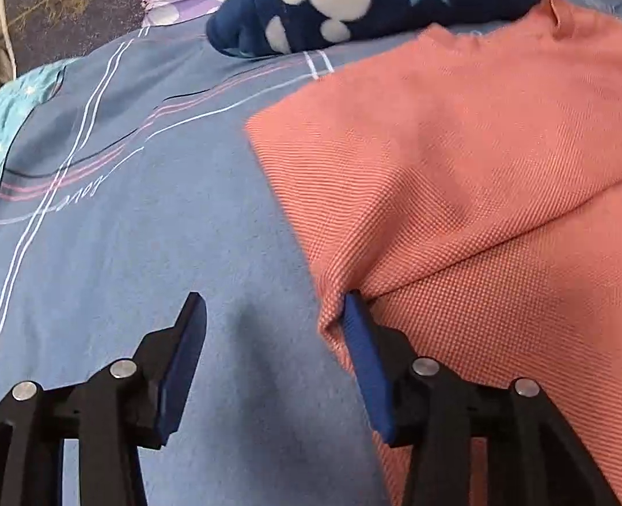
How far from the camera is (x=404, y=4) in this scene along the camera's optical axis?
25.8 cm

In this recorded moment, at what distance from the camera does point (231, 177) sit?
207mm

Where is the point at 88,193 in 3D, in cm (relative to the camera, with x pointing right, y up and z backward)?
(-20.7, 5.1, -28.1)

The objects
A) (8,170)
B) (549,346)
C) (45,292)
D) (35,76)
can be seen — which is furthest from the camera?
(35,76)

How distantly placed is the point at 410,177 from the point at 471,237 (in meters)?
0.036

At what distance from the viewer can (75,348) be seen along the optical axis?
17.0cm

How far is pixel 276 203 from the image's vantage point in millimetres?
183

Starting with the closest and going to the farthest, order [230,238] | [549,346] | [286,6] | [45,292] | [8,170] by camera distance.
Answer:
1. [549,346]
2. [230,238]
3. [45,292]
4. [286,6]
5. [8,170]

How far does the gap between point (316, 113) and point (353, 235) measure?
95 millimetres

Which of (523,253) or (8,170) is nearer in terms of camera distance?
(523,253)

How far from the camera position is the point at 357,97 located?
19.6 cm

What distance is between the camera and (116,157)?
0.299m

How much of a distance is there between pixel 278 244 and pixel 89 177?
257 mm

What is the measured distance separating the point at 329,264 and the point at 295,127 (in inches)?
3.77

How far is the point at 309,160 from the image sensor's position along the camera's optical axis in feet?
0.561

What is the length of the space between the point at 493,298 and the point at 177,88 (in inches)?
15.38

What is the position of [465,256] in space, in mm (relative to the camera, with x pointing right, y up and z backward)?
(60, -3, -128)

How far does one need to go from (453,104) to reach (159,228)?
0.194 metres

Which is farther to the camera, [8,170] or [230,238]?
[8,170]

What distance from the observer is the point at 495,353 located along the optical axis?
10.9cm

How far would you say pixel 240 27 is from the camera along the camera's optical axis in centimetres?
31.6

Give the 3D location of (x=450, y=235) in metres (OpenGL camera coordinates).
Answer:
(0.055, 0.006, -0.132)

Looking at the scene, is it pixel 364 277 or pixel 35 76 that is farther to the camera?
pixel 35 76
